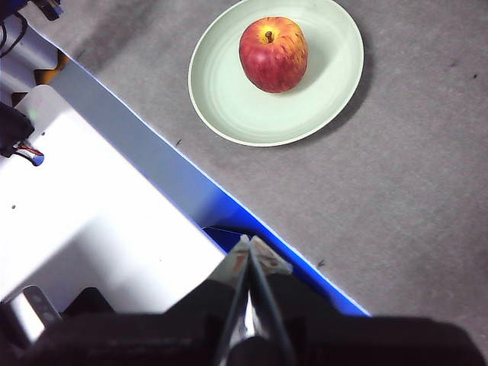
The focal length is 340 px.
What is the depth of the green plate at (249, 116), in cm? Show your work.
Actual size ≈ 20.1 cm
Edge pixels: (188, 73), (361, 73)
Apparent size = 361 - 188 = 173 px
Depth = focal length * actual size / apparent size = 340 * 20.1 / 173 = 39.5 cm
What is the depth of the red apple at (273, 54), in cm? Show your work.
Actual size ≈ 7.1 cm
Edge pixels: (239, 54), (307, 54)
Apparent size = 307 - 239 = 68 px
Depth = focal length * actual size / apparent size = 340 * 7.1 / 68 = 35.5 cm
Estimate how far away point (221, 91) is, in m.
0.42
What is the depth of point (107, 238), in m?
0.41
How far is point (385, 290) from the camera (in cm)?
32.3
